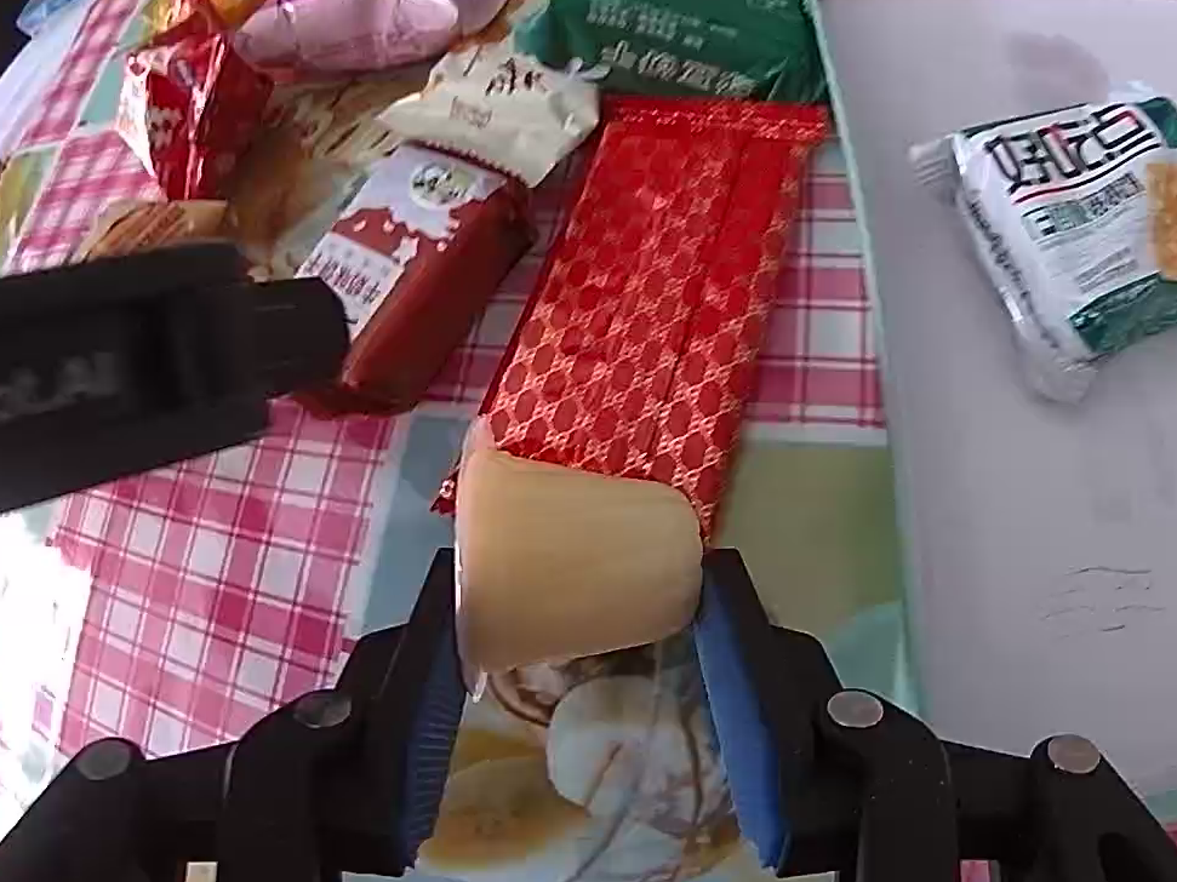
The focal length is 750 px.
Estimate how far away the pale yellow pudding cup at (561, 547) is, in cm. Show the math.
Actual size ≈ 3.9 cm
Opposite edges: (455, 547), (702, 547)
Size in pixels = 702 − 455 = 247 px
Distance from the camera = focal length × actual size / size in pixels = 750 × 3.9 / 247 = 11.8 cm
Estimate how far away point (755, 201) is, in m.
0.168
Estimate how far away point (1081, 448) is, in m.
0.130
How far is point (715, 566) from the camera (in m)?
0.113
